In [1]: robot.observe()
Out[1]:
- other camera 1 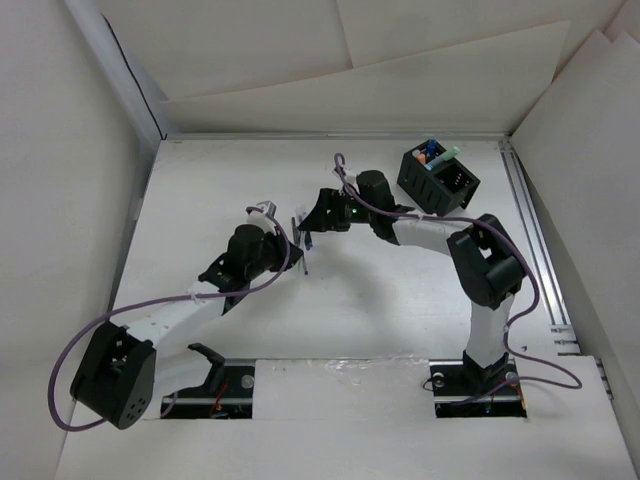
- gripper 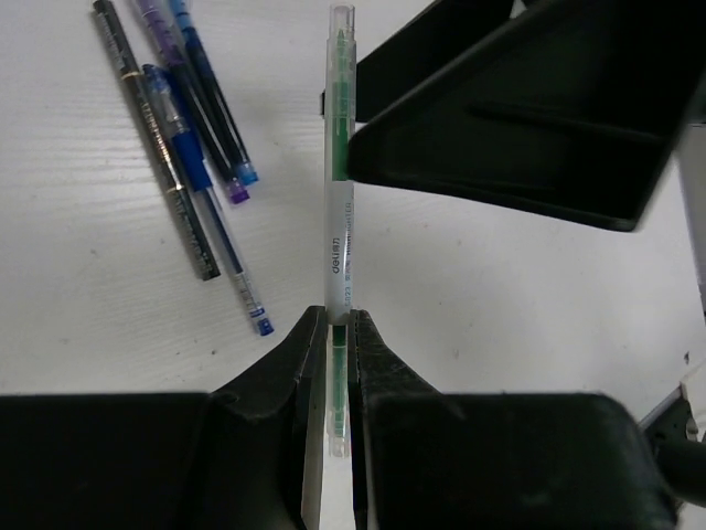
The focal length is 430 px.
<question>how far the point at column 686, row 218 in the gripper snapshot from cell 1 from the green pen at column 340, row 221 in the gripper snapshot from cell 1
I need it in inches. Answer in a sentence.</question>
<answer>The Euclidean distance from the point at column 686, row 218 in the gripper snapshot from cell 1 to the green pen at column 340, row 221 in the gripper snapshot from cell 1 measures 24.9 inches.</answer>
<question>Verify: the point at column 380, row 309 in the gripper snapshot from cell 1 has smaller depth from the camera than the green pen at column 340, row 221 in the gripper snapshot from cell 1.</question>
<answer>no</answer>
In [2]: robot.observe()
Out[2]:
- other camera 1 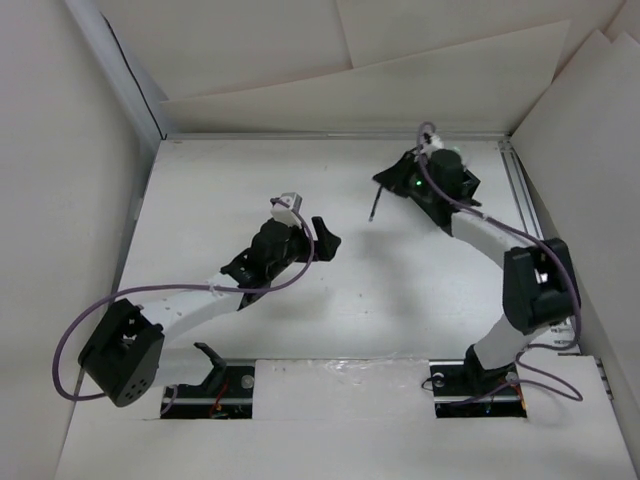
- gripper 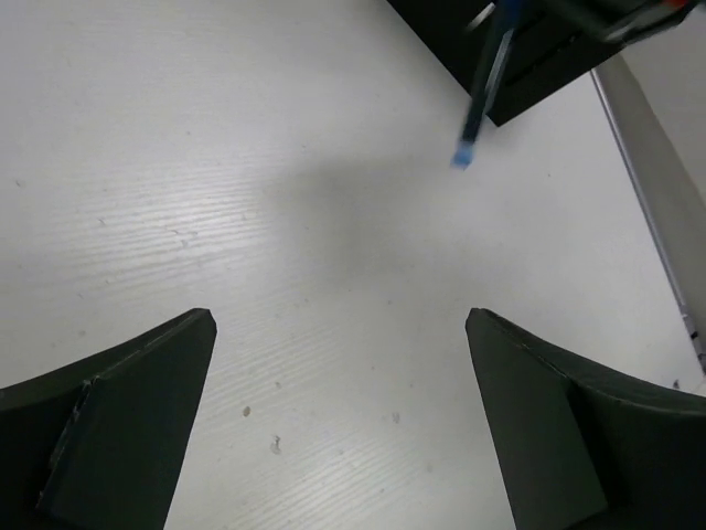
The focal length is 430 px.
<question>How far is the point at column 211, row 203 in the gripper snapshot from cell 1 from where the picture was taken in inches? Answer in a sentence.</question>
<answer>Relative to the camera, the point at column 211, row 203 in the gripper snapshot from cell 1 sits at a depth of 8.8 inches.</answer>
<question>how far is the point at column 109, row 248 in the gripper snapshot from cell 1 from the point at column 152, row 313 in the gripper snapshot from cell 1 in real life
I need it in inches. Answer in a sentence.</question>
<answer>The estimated distance from the point at column 109, row 248 in the gripper snapshot from cell 1 to the point at column 152, row 313 in the gripper snapshot from cell 1 is 1.4 inches.</answer>
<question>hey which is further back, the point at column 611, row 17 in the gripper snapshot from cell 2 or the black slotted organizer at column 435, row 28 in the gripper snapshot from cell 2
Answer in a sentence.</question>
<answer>For the point at column 611, row 17 in the gripper snapshot from cell 2 versus the black slotted organizer at column 435, row 28 in the gripper snapshot from cell 2, the deeper object is the black slotted organizer at column 435, row 28 in the gripper snapshot from cell 2.</answer>
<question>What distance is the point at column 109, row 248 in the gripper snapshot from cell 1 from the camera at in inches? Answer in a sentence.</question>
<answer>The z-distance from the camera to the point at column 109, row 248 in the gripper snapshot from cell 1 is 7.9 inches.</answer>
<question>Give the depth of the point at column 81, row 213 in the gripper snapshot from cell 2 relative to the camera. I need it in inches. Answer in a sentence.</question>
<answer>The point at column 81, row 213 in the gripper snapshot from cell 2 appears at a camera distance of 9.2 inches.</answer>
